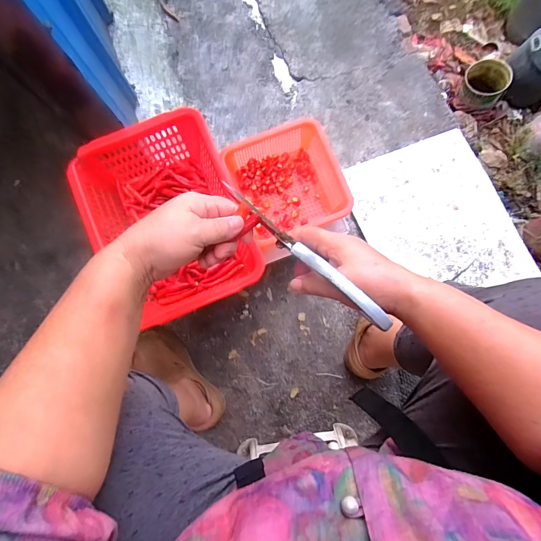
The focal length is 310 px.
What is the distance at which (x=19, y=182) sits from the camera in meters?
0.775

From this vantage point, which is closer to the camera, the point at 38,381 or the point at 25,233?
the point at 38,381

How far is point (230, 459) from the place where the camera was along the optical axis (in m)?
0.391

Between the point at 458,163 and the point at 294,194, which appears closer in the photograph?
the point at 294,194

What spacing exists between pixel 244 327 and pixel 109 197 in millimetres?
387

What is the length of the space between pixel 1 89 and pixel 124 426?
3.009 feet

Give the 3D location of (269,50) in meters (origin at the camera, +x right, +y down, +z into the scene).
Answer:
(-0.003, -0.593, 0.848)

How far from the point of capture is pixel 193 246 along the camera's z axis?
0.905 feet

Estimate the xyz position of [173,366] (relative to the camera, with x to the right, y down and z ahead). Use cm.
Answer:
(-19.8, 19.7, 64.4)

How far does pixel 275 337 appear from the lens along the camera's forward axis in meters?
0.726

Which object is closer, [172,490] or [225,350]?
[172,490]

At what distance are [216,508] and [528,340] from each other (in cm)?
25.9

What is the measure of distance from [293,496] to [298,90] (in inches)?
34.99

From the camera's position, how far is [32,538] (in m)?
0.183

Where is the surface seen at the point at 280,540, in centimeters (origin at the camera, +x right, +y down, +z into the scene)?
(0.5, 15.2, 17.7)

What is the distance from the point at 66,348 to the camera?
22.8 centimetres

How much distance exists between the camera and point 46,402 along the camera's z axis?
215mm

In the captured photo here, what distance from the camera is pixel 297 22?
875 millimetres

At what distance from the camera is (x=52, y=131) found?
2.578 ft

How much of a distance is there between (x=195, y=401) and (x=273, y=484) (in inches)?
17.05

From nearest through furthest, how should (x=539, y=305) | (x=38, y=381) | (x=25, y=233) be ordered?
(x=38, y=381), (x=539, y=305), (x=25, y=233)

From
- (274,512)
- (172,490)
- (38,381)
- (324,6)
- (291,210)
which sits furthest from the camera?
(324,6)

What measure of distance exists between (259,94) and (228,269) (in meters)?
0.556
